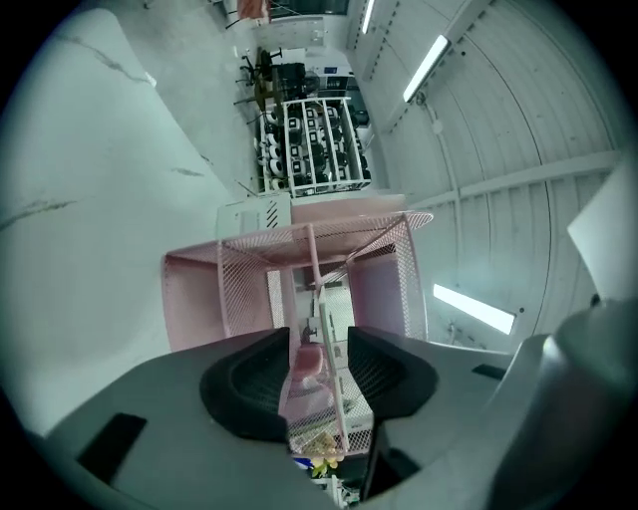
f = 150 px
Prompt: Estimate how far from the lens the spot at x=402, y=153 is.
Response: Estimated at 2.450 m.

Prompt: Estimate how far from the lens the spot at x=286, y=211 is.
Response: Estimated at 0.211 m.

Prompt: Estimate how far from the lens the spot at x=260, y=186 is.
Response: Estimated at 2.354 m.

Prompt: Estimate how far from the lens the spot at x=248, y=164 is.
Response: Estimated at 1.951 m.

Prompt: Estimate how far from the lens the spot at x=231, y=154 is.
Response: Estimated at 1.491 m.

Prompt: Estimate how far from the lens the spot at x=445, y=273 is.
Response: Estimated at 1.953 m.

